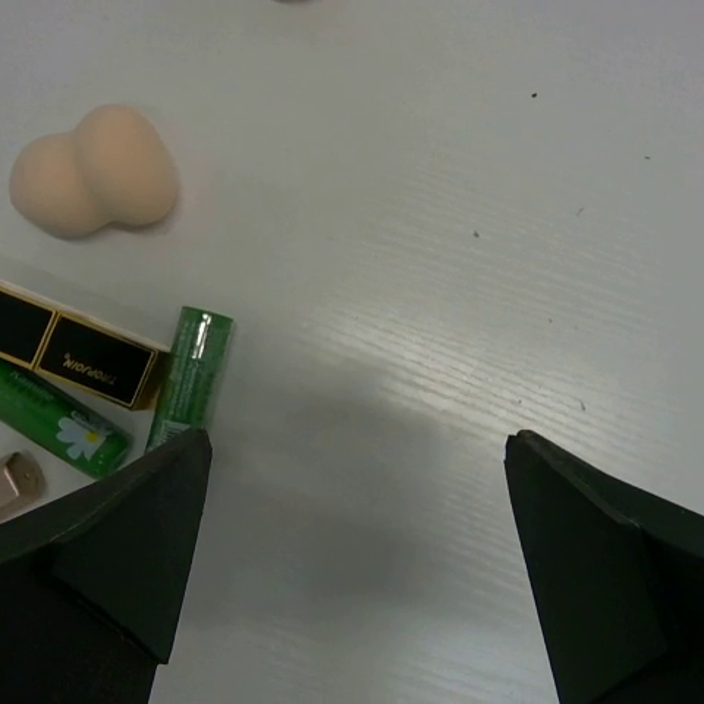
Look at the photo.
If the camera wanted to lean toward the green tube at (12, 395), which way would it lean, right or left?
left
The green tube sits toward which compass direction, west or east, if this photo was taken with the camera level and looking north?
west
